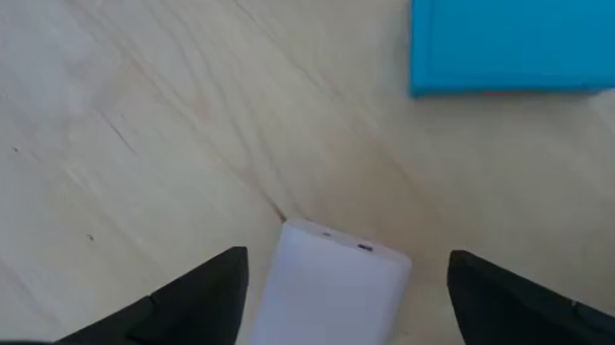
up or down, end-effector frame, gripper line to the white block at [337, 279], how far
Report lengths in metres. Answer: Down by 0.007 m.
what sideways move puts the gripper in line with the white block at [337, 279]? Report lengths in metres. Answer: Left by 0.002 m.
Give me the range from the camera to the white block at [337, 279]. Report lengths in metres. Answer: Around 0.117 m.
